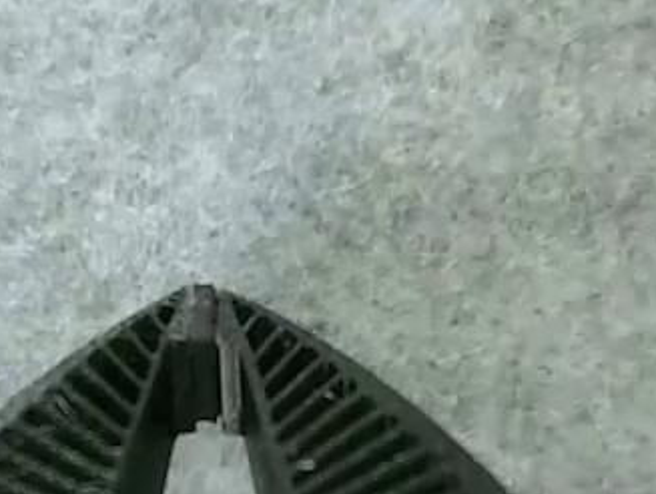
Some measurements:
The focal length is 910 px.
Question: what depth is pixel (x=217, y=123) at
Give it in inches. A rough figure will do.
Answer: 6

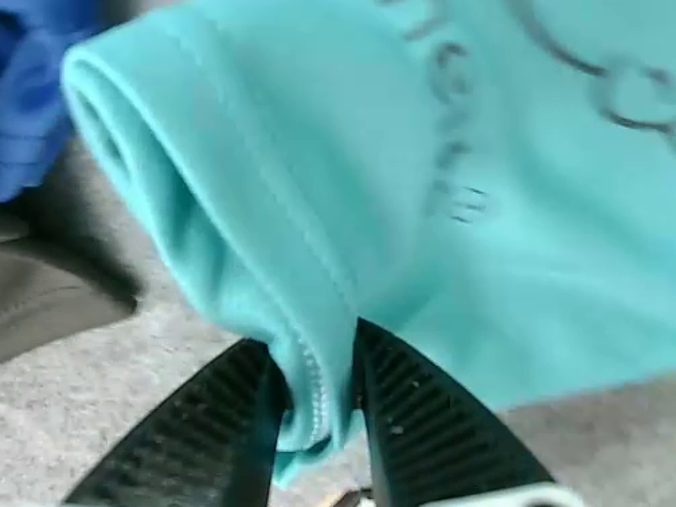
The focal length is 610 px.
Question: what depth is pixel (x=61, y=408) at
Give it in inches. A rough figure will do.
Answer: 8

